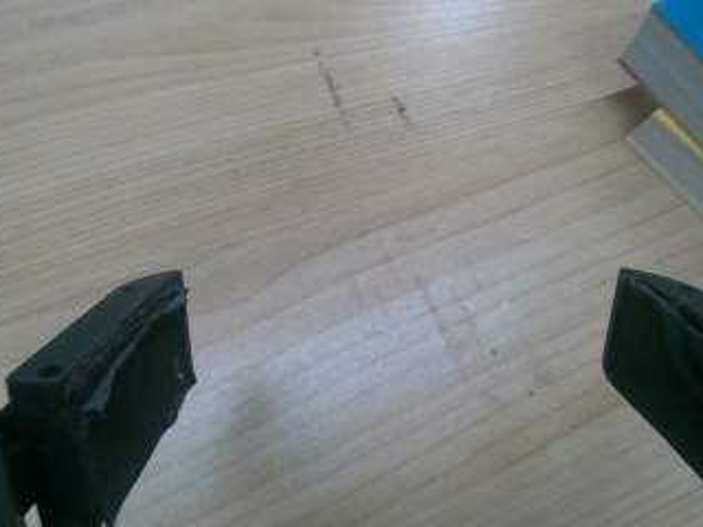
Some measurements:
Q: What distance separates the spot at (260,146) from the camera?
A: 16.4 cm or so.
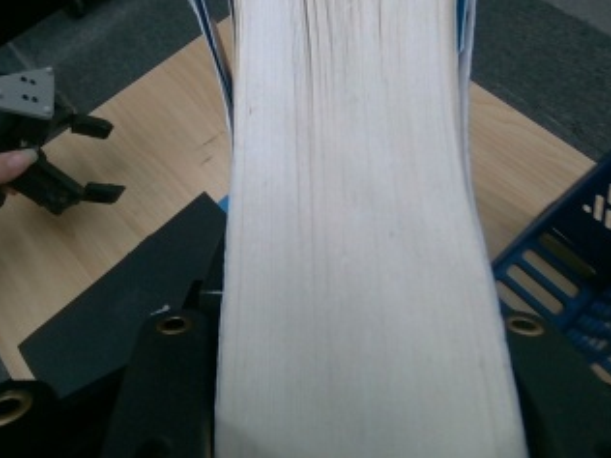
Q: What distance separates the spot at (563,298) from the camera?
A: 40.4 cm or so.
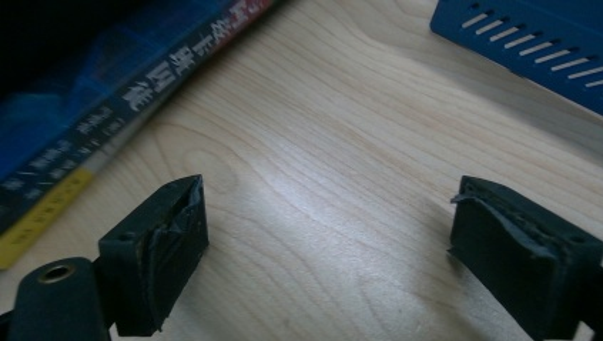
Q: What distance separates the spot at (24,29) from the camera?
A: 8.7 cm or so.
